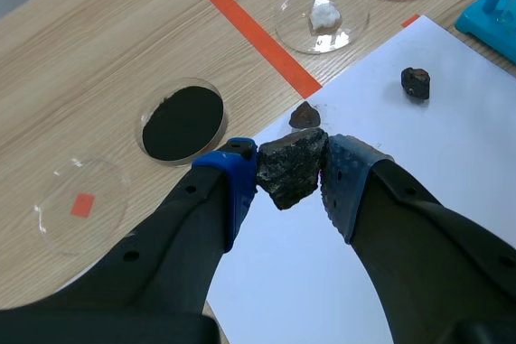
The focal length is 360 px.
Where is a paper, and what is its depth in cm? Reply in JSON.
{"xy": [294, 298], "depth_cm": 25.0}
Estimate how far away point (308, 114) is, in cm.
29.3
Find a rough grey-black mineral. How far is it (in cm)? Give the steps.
Location: (289, 161)
Edges: (258, 166), (319, 169)
Size in the image = √((319 − 258)² + (169 − 166)²) = 61 px
True size ≈ 2.3 cm
Distance = focal length × true size ÷ size in the image = 360 × 2.3 ÷ 61 = 13.6 cm
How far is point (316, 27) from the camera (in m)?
0.34
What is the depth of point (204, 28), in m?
0.39
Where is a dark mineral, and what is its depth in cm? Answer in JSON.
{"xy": [305, 117], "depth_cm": 29.2}
